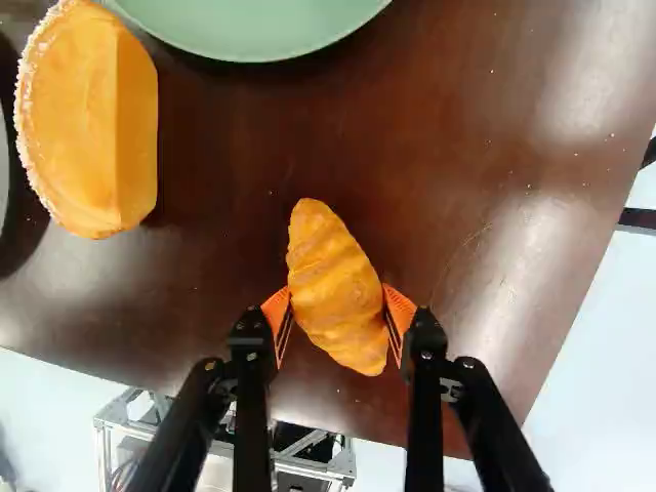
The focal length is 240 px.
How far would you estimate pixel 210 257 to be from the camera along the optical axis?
0.653 ft

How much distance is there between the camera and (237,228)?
0.194 metres

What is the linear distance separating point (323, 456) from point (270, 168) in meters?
0.672

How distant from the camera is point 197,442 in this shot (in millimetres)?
98

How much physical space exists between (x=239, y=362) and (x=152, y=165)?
15.3cm

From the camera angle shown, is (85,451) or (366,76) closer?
(366,76)

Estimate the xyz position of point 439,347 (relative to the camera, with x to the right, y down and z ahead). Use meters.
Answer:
(0.052, 0.046, 0.125)

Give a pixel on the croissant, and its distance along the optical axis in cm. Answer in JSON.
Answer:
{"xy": [337, 292], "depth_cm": 15.6}

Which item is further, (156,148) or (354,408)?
(354,408)

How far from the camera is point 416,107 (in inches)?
6.83

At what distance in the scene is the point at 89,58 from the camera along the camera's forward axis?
126 millimetres

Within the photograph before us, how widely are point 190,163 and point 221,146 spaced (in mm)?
28

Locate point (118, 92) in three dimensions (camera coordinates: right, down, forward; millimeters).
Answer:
(-125, -94, 136)

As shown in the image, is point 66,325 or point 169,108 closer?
point 169,108

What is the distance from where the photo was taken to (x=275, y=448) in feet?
2.009

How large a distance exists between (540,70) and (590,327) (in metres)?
1.272

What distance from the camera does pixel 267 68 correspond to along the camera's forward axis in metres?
0.171

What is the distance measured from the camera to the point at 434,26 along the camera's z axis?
6.39 inches
